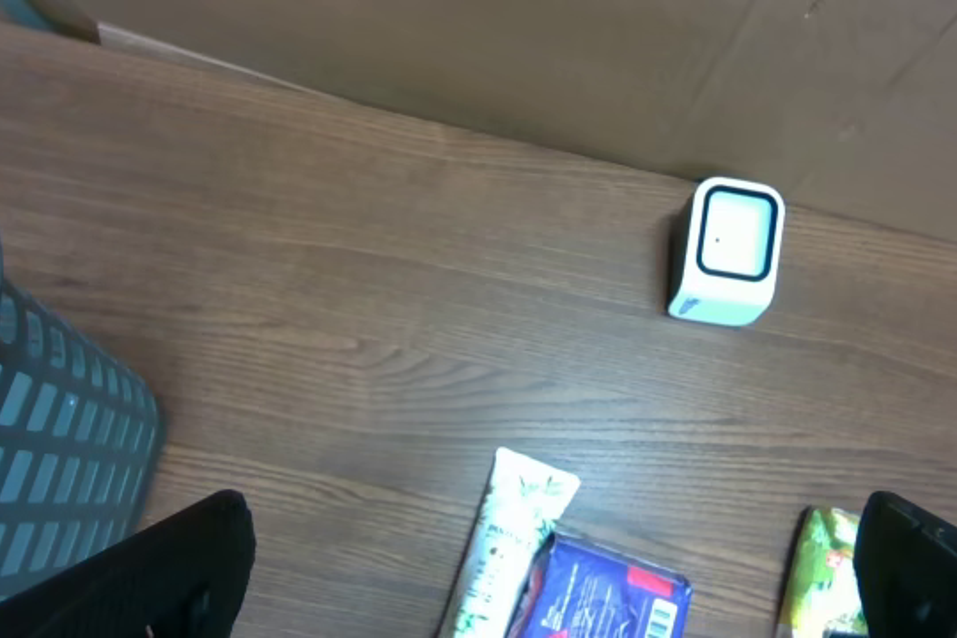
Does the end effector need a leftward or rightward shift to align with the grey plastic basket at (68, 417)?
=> I'm going with left.
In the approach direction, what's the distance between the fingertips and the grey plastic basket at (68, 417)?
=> 201 millimeters along the approach axis.
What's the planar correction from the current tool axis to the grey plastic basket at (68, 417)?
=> You'd move 278 millimeters left and 124 millimeters down.
